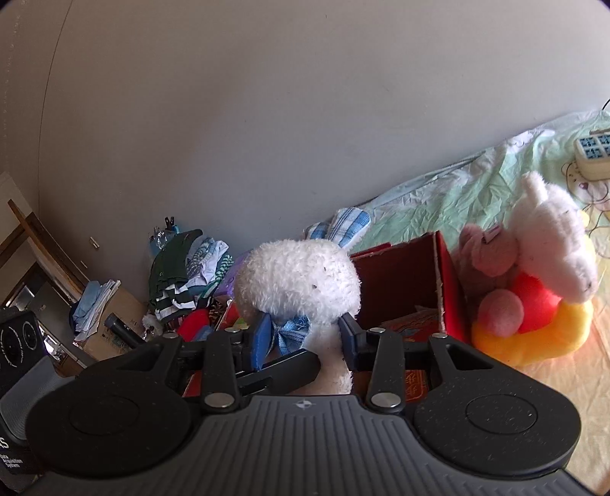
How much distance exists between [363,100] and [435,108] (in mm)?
156

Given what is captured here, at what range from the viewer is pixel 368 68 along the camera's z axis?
1.612 feet

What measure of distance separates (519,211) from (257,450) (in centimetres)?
22.9

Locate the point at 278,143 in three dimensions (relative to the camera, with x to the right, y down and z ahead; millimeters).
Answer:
(-66, -258, 674)

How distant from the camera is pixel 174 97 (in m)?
0.659

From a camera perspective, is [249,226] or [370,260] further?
[249,226]

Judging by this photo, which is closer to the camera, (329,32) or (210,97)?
(329,32)

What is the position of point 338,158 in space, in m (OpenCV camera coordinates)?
(0.080, -0.212, 0.654)

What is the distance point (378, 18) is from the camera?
1.348 ft

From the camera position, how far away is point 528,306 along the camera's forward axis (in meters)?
0.186

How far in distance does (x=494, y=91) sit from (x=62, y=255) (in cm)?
295.2

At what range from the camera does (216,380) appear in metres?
0.063

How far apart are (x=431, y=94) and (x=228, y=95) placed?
1.564 ft

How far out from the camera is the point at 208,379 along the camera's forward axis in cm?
6.3

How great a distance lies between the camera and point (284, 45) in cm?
50.4

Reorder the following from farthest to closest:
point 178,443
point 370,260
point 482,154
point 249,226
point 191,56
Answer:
1. point 249,226
2. point 191,56
3. point 482,154
4. point 370,260
5. point 178,443

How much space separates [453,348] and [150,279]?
880 millimetres

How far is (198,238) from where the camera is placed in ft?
2.706

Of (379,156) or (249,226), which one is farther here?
(249,226)

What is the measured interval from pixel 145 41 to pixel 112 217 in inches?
35.21

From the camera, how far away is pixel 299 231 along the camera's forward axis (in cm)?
84.0

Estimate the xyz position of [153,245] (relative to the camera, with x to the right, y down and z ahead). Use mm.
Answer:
(-641, -7, 1079)

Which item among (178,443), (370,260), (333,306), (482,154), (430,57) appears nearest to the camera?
(178,443)
